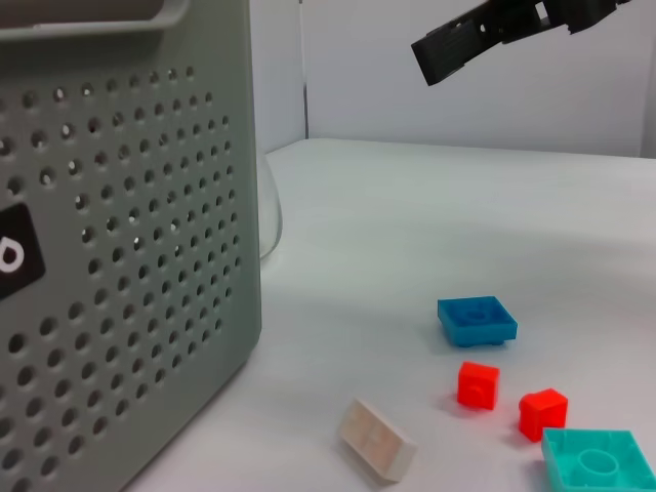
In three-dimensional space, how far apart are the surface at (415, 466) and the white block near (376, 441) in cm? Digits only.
2
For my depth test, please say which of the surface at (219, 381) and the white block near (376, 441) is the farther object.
surface at (219, 381)
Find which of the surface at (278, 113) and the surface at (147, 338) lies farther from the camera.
surface at (278, 113)
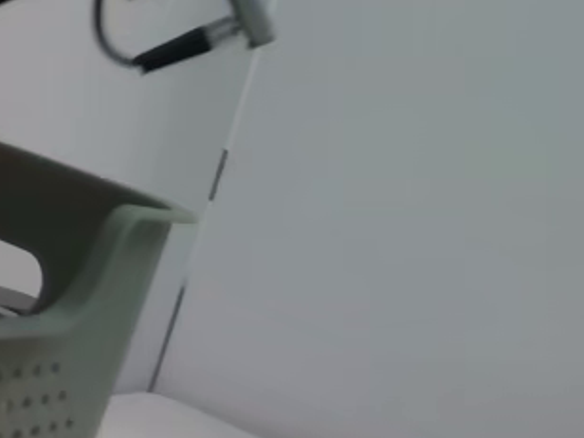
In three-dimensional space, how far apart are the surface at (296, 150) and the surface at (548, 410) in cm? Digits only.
29
